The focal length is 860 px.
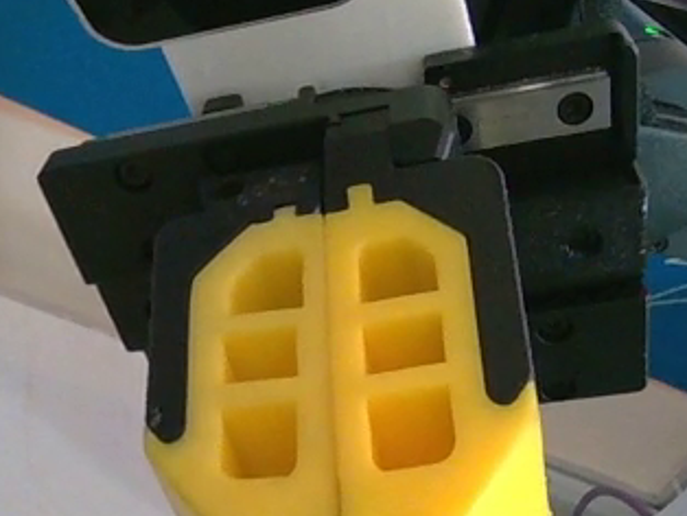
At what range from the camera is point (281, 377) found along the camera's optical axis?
0.386ft

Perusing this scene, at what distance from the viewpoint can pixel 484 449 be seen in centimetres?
10.0

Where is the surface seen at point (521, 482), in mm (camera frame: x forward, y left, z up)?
(103, -21, -27)

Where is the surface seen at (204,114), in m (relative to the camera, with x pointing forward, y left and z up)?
(0.161, 0.026, 0.026)

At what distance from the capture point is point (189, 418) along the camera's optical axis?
0.362 ft

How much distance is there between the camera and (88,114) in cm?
66.5

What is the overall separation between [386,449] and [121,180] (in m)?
0.069

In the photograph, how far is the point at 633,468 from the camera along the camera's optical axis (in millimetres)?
870

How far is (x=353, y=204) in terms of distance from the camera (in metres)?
0.126

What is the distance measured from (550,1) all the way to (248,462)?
0.154m

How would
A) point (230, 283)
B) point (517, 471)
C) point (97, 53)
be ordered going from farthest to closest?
point (97, 53) → point (230, 283) → point (517, 471)

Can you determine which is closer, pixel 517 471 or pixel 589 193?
pixel 517 471

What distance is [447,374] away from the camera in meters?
0.107

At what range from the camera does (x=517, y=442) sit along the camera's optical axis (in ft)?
0.328

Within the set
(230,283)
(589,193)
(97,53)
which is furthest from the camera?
(97,53)

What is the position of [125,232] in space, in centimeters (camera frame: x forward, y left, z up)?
(15.1, 3.8, 0.4)

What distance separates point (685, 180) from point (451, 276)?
0.457ft

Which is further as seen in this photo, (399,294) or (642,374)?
(642,374)

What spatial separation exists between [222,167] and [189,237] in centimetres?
2.0

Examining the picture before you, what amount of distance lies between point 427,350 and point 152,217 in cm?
6.0

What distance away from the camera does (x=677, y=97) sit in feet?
0.768

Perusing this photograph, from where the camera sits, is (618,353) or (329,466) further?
(618,353)

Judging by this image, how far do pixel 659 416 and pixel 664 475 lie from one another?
8.2cm
